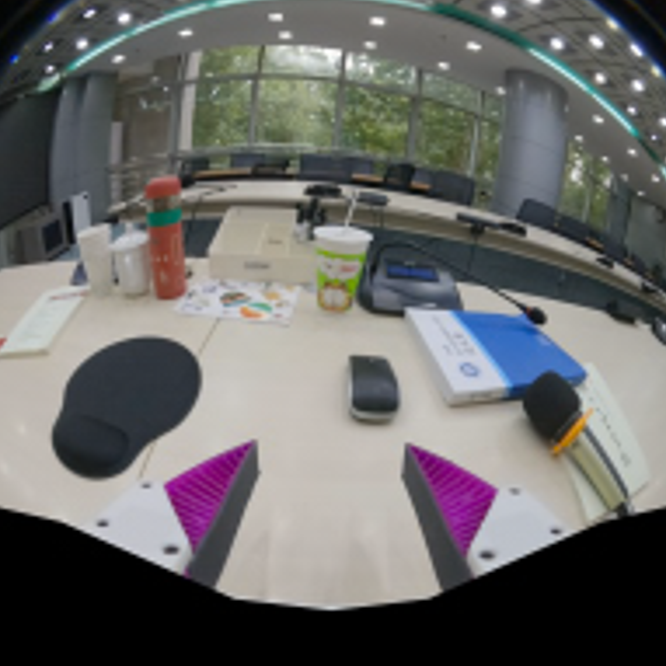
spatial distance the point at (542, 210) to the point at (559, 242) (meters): 1.12
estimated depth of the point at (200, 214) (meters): 1.55
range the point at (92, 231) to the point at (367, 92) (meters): 5.04
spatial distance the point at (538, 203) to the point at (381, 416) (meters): 3.54
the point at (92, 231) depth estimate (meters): 0.43
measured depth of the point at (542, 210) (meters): 2.59
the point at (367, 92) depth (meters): 3.72
